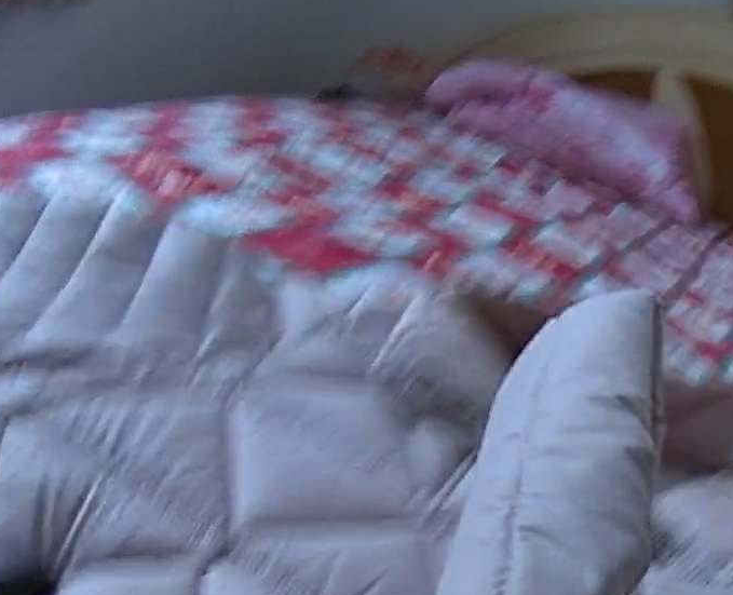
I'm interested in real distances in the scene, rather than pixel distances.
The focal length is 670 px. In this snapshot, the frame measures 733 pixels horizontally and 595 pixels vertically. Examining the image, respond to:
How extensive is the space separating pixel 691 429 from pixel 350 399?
19.3cm

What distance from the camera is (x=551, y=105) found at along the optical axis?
1.239 metres

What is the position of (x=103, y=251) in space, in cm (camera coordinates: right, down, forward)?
(-14.4, -3.3, 34.7)

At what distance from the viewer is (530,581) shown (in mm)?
95

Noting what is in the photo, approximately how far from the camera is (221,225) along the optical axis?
528 mm

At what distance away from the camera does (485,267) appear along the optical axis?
616 millimetres

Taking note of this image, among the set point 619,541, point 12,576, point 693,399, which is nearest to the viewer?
point 619,541

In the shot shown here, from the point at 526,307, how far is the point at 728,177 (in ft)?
4.422

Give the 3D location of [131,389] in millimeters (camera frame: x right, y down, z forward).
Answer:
(-100, 33, 268)

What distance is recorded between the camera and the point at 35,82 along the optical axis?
1428mm

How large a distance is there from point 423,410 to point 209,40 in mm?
1752

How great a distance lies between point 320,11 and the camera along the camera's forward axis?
6.705ft

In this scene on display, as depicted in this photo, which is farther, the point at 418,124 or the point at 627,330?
the point at 418,124

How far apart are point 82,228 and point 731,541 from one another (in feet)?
1.269

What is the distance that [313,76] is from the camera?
2.123 m

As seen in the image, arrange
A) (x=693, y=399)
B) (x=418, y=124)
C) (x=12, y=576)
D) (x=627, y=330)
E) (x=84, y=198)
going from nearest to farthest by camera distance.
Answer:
(x=627, y=330), (x=12, y=576), (x=693, y=399), (x=84, y=198), (x=418, y=124)

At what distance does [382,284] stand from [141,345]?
0.236 m

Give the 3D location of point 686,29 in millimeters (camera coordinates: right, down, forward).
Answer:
(725, -717, 1427)

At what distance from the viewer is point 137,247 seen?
352 mm

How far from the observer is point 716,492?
0.305 meters

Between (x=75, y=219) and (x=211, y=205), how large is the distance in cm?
20.4

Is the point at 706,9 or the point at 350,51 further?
the point at 350,51
